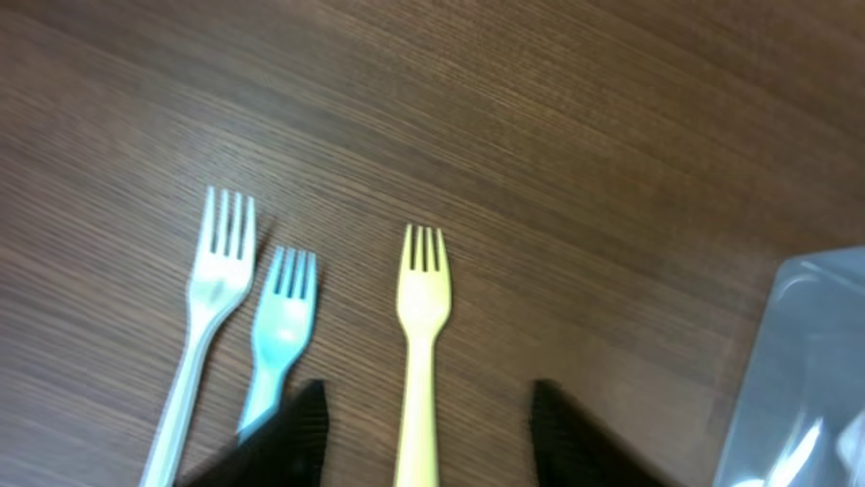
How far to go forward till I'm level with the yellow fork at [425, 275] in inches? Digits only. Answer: 4.8
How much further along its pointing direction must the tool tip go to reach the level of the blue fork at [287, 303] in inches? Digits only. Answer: 4.1
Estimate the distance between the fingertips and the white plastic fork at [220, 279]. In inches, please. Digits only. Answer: 6.0
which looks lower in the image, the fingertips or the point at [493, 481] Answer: the point at [493, 481]
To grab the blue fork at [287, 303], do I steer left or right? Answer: left
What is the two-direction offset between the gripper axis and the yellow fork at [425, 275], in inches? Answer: left: 0.1; down: 1.5
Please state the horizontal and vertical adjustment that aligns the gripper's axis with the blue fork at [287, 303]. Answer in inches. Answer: left: 2.7; down: 1.8
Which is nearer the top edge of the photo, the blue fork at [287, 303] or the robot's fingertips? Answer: the blue fork at [287, 303]
